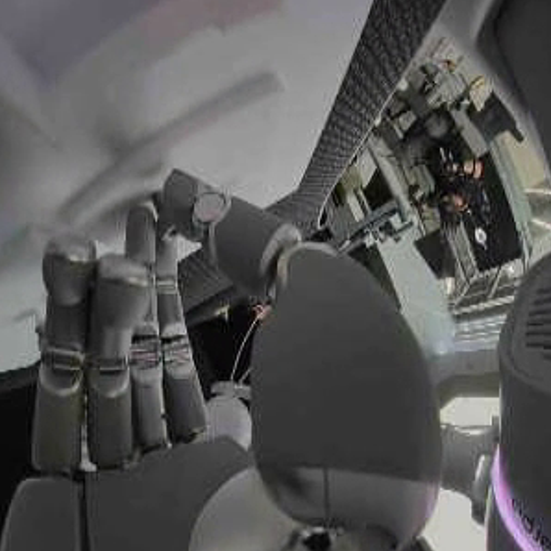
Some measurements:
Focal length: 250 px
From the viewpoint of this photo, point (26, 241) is 8 centimeters away.
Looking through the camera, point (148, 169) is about 10 centimeters away.
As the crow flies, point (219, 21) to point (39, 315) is 21 centimeters.
